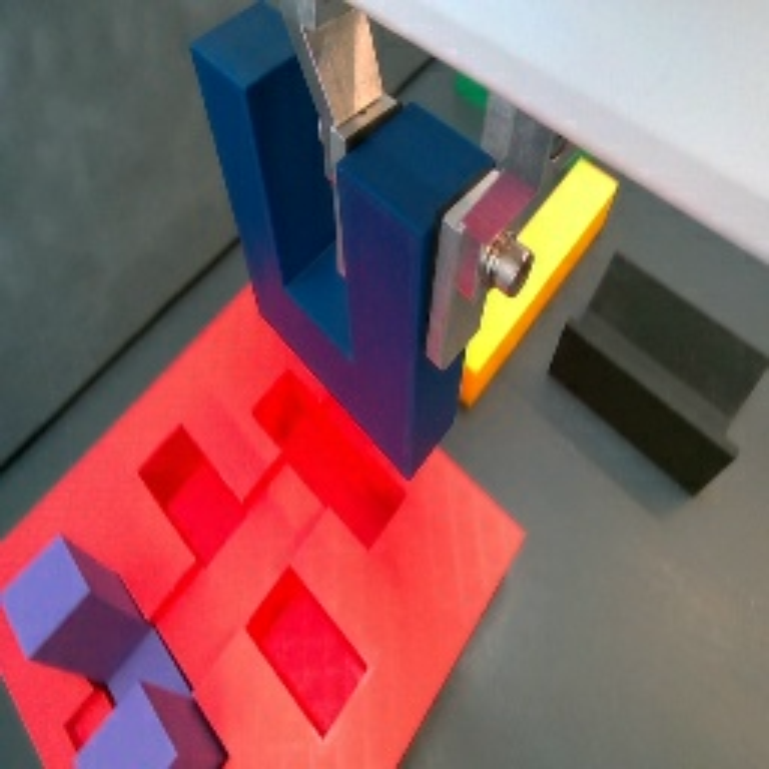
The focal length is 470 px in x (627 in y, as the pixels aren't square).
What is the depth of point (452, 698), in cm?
28.3
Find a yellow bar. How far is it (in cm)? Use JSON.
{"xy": [569, 220], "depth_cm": 38.4}
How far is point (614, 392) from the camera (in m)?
0.330
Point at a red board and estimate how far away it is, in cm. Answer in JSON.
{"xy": [316, 602], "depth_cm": 26.3}
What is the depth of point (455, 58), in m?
0.079
